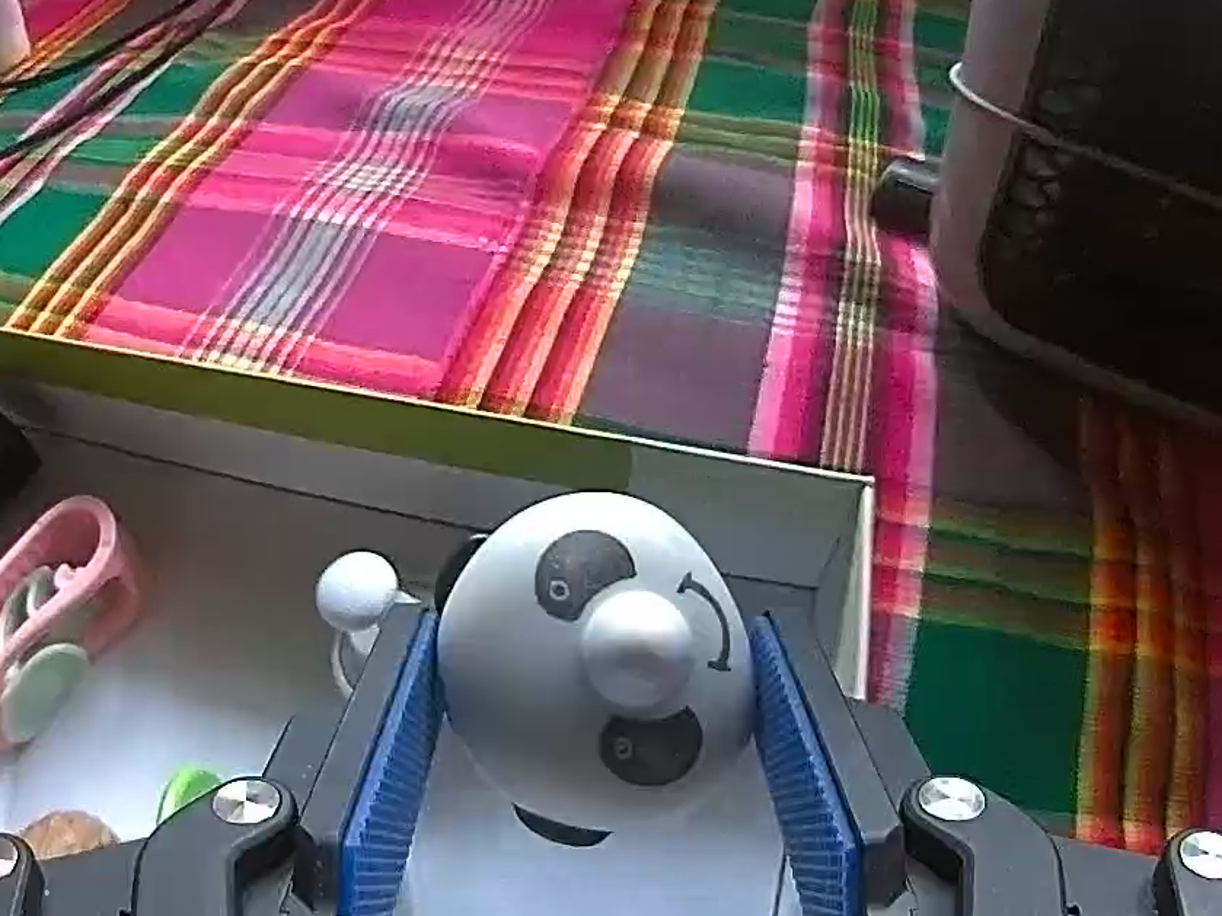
<question>What gripper opening do I need for the white panda ball located at 596,679?</question>
<answer>around 4.0 cm</answer>
<question>What's the length of the vector from the white panda ball located at 596,679 to the plaid cloth located at 557,179?</question>
<answer>around 16.2 cm</answer>
<question>closer to camera: the white panda ball located at 596,679 or the plaid cloth?</question>
<answer>the white panda ball</answer>
